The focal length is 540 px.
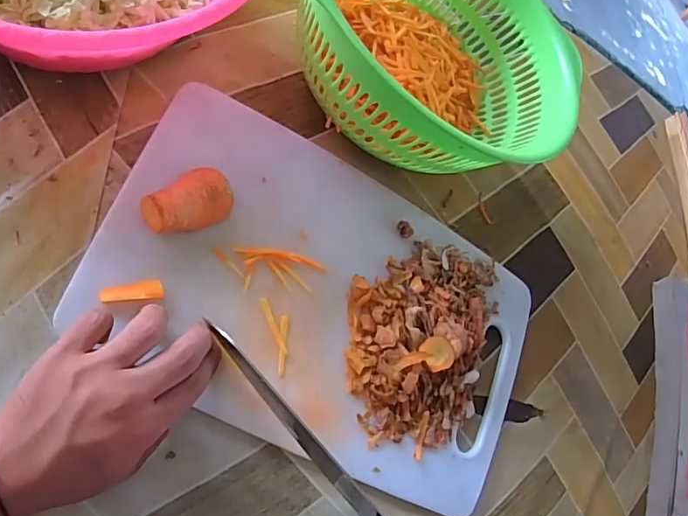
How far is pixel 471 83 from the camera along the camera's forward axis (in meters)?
0.44

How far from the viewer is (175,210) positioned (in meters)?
0.30

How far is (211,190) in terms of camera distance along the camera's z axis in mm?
317

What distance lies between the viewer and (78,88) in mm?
320

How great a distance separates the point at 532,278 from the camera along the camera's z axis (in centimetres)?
47.5

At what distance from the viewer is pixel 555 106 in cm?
38.4

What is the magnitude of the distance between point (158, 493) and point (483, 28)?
1.452 ft

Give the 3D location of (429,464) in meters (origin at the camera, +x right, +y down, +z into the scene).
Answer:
(0.069, 0.146, 0.369)

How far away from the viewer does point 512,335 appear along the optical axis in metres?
0.44

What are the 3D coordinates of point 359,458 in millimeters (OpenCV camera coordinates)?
(15, 132, 344)

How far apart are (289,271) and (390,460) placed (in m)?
0.15

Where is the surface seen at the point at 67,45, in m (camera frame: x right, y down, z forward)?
(-0.135, -0.114, 0.236)

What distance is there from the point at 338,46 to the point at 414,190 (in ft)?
0.51

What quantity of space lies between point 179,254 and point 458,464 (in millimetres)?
254

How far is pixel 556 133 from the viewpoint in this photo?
0.36 m

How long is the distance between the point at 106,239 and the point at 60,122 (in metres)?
0.09

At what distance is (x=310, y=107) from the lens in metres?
0.40
